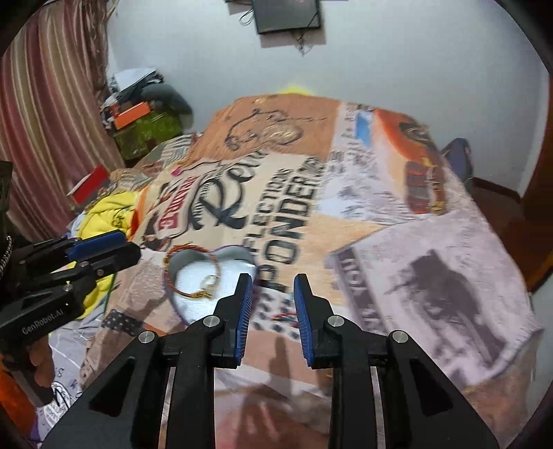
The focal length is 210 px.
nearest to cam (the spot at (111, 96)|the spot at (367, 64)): The spot at (367, 64)
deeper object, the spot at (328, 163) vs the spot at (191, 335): The spot at (328, 163)
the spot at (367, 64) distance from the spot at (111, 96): 81 in
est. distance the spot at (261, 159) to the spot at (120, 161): 69 in
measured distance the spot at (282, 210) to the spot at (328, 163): 9 in
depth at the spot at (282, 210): 11 in
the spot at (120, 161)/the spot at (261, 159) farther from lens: The spot at (120, 161)
